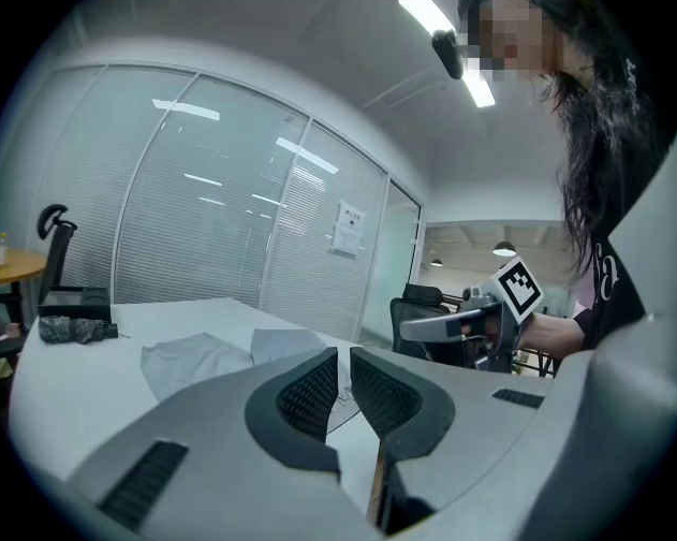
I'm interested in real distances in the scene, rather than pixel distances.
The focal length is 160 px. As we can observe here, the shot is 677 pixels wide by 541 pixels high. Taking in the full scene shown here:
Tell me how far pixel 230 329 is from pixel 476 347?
29.18 inches

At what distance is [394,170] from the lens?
1.848 m

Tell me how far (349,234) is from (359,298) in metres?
0.704

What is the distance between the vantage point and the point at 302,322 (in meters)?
1.358

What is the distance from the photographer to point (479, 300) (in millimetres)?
180

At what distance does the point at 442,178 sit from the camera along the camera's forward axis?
226.0 centimetres

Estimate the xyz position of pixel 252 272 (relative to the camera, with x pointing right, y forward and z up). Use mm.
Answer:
(-615, 1087, -13)

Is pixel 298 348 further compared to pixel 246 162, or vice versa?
pixel 246 162

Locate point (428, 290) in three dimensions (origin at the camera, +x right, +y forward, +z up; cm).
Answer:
(73.4, 121.6, -16.4)

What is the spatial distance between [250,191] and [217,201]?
0.237 m

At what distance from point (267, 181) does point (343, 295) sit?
1.206 meters

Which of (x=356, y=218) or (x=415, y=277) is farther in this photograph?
(x=415, y=277)

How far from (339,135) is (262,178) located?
90.1cm

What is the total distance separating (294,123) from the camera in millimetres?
1068

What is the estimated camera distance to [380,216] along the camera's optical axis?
5.832 ft

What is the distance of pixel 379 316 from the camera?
6.699 ft

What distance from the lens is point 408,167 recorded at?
2022 millimetres

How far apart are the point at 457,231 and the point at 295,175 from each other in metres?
3.737

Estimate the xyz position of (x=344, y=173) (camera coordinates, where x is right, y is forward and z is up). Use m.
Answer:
(0.060, 1.430, 0.943)

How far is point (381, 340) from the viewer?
216.2 centimetres

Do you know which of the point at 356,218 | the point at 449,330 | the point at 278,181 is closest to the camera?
the point at 449,330

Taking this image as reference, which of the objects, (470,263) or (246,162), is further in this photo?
(470,263)

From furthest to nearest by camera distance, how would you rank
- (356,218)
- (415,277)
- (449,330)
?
(415,277), (356,218), (449,330)
